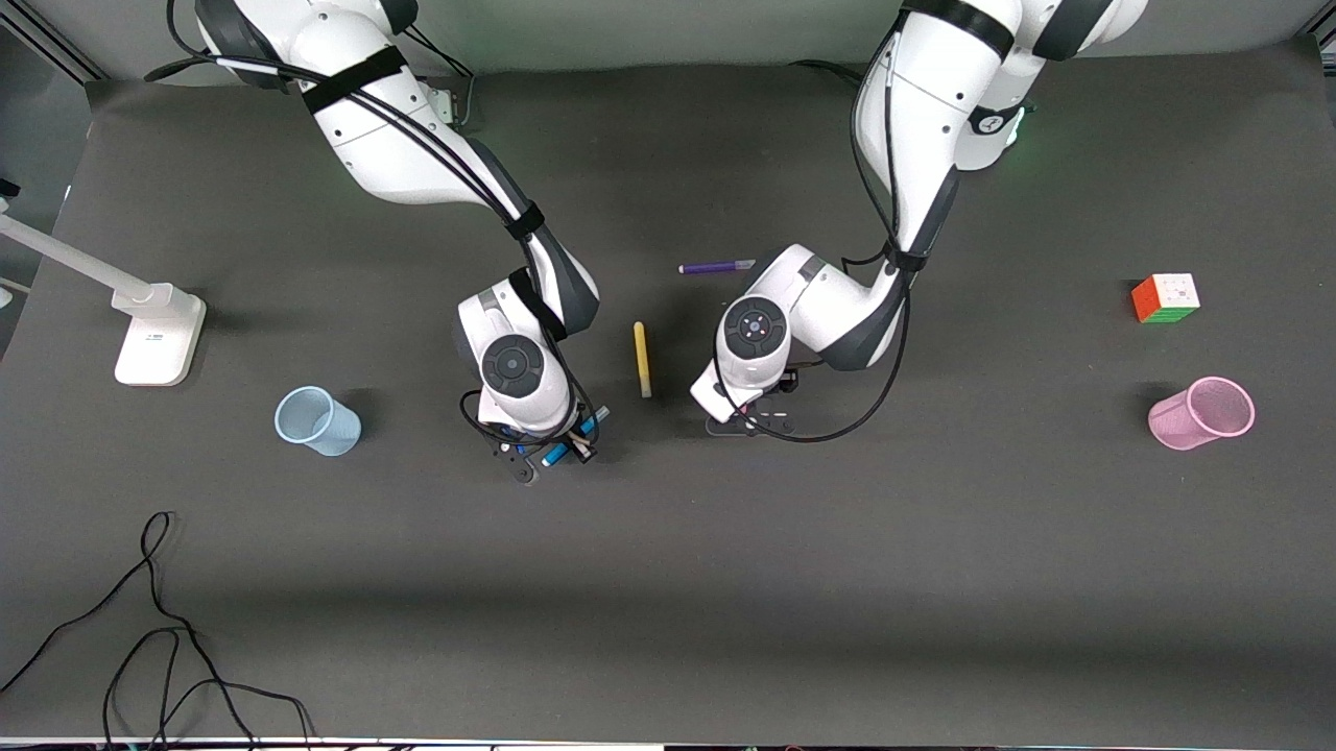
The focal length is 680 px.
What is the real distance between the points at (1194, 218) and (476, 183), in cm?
119.7
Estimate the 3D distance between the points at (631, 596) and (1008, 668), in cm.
53.3
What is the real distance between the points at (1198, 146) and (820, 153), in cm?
67.3
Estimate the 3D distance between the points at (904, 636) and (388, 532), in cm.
77.4
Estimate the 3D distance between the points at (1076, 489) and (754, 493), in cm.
48.1
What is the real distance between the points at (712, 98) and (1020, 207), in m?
0.59
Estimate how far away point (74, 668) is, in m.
1.00
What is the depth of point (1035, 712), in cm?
92.2
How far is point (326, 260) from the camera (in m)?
1.22
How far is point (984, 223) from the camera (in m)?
1.19
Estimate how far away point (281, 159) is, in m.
1.31
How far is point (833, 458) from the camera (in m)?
1.05
